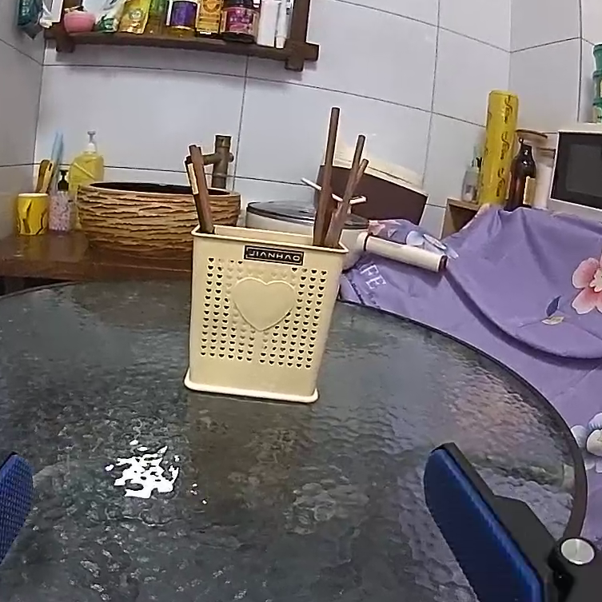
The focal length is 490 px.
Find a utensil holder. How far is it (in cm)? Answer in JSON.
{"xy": [263, 289], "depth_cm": 44.3}
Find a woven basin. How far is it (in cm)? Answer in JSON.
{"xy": [121, 217], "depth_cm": 97.6}
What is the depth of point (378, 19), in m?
1.262
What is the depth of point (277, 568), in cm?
26.3
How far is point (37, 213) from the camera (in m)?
1.187
